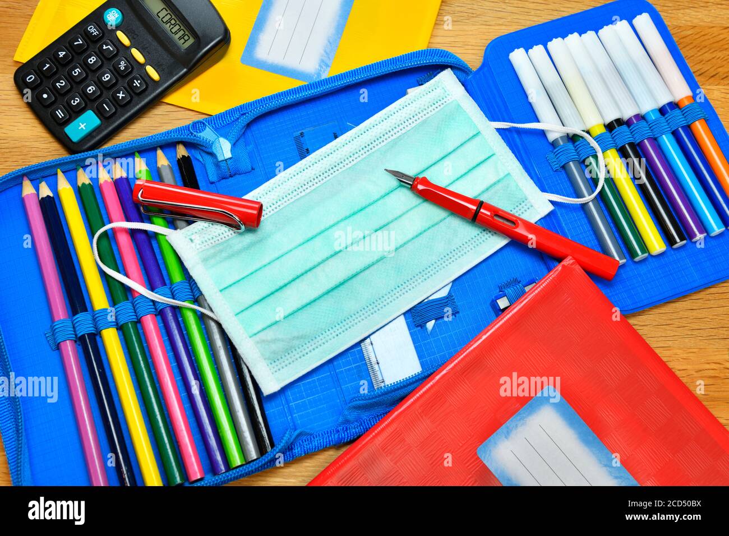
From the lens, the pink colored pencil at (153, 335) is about 45.2 centimetres away.
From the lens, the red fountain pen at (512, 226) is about 46.8 centimetres away.
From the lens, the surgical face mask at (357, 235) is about 46.6 centimetres away.
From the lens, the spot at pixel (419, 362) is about 46.5 centimetres away.
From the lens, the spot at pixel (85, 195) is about 46.3 centimetres away.
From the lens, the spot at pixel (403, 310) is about 46.5 centimetres away.
